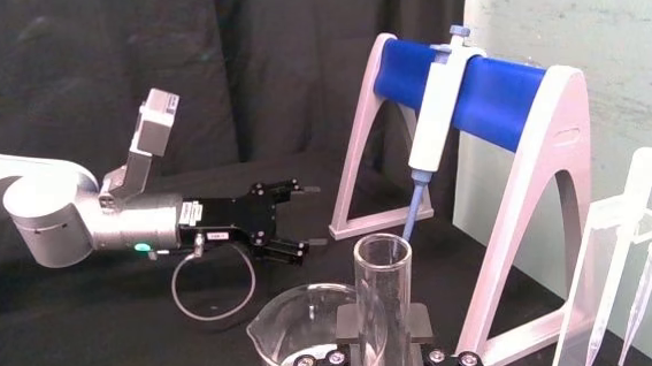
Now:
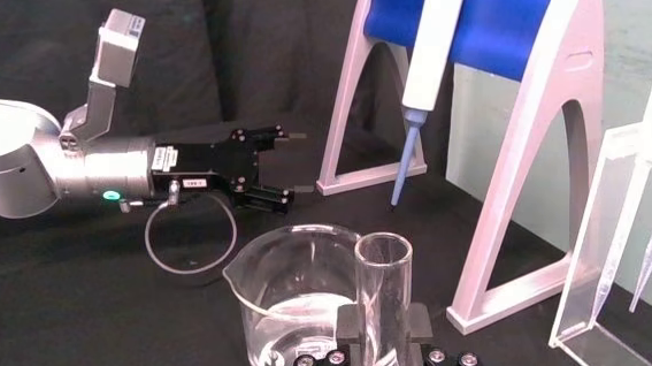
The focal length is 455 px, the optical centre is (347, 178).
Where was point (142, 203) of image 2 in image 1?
[168, 251]
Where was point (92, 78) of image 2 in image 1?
[132, 149]
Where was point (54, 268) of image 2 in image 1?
[86, 311]
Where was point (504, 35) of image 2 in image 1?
[500, 108]
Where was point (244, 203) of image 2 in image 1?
[263, 254]
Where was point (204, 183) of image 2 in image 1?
[226, 236]
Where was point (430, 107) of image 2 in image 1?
[435, 169]
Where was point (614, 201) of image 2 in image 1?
[601, 266]
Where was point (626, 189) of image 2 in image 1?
[610, 255]
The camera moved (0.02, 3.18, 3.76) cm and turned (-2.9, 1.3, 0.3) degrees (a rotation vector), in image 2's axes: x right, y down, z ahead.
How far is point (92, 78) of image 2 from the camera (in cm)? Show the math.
In image 1: (132, 149)
Lens distortion: small
With the camera's turn undone = (132, 149) rotated by (2.9, -1.3, -0.3) degrees = (118, 127)
Shift in y = 127 - 78 = 49 px
Pixels from centre = 127 - 178 = -51 px
Depth = (focal length * move down - pixels from centre * move ahead) / shift = (455 * 3.18 - (-51) * 3.76) / 49 = (1446.9 - (-191.76)) / 49 = 1638.66 / 49 = 33.4 cm
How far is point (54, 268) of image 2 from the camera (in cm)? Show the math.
In image 1: (86, 311)
Lens distortion: small
With the camera's turn undone = (86, 311) rotated by (2.9, -1.3, -0.3) degrees = (76, 289)
Shift in x = 76 - 54 = 22 px
Pixels from centre = 76 - 347 = -271 px
Depth = (focal length * move right - pixels from centre * move ahead) / shift = (455 * 0.02 - (-271) * 3.76) / 22 = (9.1 - (-1018.96)) / 22 = 1028.06 / 22 = 46.7 cm
